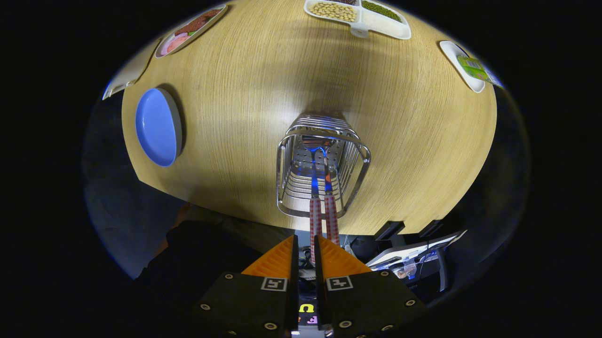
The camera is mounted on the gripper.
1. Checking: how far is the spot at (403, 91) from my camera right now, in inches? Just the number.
5.6
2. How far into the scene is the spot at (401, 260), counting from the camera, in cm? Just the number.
44.0
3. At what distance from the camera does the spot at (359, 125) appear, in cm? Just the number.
18.8
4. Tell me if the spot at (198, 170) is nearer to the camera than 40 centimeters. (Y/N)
Y
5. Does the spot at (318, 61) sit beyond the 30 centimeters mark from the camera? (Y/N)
N
